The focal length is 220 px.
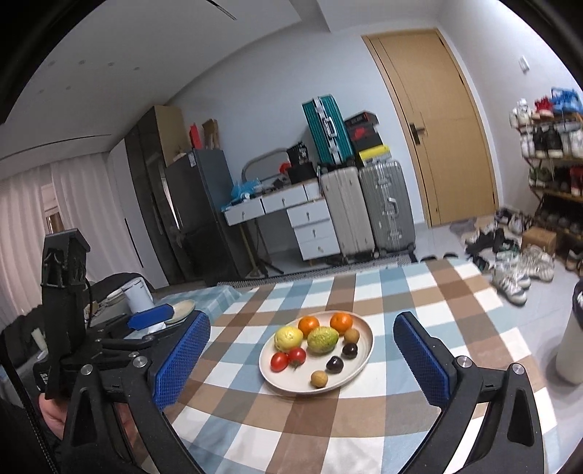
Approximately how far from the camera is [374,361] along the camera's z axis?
0.31m

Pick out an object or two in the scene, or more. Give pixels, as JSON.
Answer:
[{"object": "beige plate", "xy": [347, 371]}]

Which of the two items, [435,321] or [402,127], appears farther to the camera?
[402,127]

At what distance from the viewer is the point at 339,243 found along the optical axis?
6.146 feet

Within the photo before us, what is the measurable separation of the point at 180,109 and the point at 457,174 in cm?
347.7

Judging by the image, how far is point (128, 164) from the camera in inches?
88.23

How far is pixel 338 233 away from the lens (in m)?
1.84

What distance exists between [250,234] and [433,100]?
2.46 m

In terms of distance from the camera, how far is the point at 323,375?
0.28m

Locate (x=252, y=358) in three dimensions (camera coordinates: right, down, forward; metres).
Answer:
(-0.097, 0.209, 0.397)

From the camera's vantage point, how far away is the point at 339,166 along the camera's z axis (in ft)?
5.58

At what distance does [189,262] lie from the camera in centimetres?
248.4

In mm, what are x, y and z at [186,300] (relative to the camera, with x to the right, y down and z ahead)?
(-586, 246, 1009)

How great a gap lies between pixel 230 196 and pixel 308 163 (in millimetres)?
997

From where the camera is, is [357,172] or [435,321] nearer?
[435,321]

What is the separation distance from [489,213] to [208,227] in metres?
3.03

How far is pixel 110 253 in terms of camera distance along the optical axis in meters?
2.40

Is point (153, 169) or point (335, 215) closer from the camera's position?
point (335, 215)
